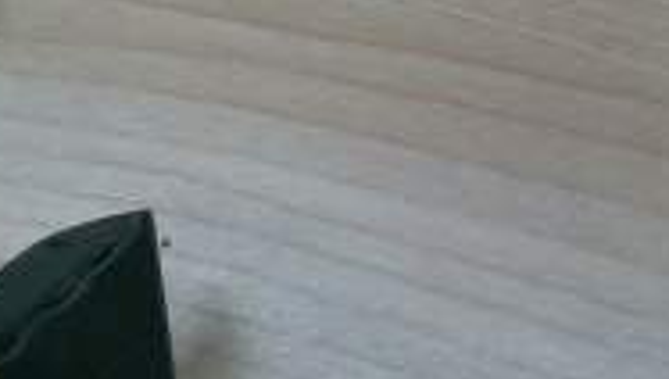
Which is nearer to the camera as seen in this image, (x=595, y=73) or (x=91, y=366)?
(x=91, y=366)

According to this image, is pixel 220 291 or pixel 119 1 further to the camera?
pixel 119 1

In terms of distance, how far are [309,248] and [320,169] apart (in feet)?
0.039

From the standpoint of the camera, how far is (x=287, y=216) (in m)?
0.108

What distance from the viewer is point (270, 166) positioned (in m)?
0.113

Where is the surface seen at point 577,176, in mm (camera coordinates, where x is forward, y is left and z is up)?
(104, -34, 2)

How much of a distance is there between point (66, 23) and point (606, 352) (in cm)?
9.6

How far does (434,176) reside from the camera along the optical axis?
10.8cm

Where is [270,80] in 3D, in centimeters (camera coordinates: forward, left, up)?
(11.9, 0.9, 1.6)

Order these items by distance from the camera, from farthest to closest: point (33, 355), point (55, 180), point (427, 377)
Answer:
point (55, 180)
point (427, 377)
point (33, 355)

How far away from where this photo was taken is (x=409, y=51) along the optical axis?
0.118 m

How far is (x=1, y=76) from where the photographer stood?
12.7 centimetres

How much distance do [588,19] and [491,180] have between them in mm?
32

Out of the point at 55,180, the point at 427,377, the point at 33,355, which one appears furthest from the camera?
the point at 55,180

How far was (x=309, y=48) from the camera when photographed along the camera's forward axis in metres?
0.121

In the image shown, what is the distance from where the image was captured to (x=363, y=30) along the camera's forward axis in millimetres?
121

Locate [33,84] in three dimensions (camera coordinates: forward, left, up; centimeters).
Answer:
(12.6, 4.4, 1.6)

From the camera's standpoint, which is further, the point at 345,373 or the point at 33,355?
the point at 345,373

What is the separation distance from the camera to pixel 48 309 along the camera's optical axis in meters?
0.070

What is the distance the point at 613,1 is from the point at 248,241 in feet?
0.216

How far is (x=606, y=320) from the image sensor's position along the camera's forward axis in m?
0.094

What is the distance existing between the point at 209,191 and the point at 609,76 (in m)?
0.060
